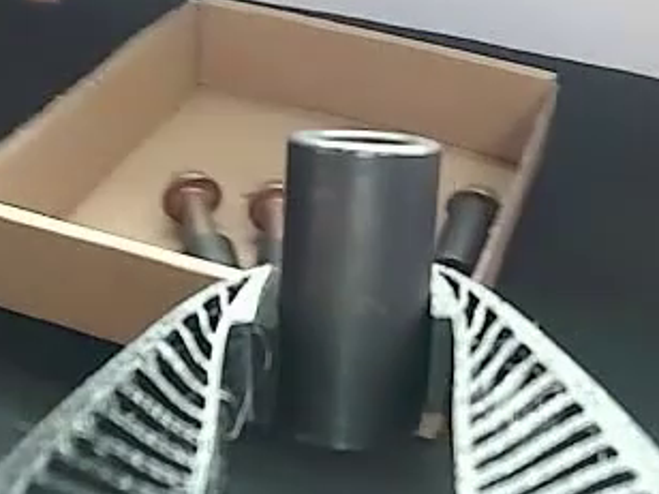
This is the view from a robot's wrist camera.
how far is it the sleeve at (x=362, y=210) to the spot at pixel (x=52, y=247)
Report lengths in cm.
19.3cm

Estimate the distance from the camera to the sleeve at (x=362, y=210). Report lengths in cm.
11.4cm

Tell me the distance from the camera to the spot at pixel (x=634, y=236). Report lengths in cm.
35.8cm

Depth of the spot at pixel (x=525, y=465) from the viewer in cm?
9.5cm

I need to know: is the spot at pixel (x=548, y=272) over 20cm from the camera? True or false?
true

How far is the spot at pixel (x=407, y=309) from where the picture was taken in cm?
11.9cm

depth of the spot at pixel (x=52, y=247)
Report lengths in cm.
28.9cm

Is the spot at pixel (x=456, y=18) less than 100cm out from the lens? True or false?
true

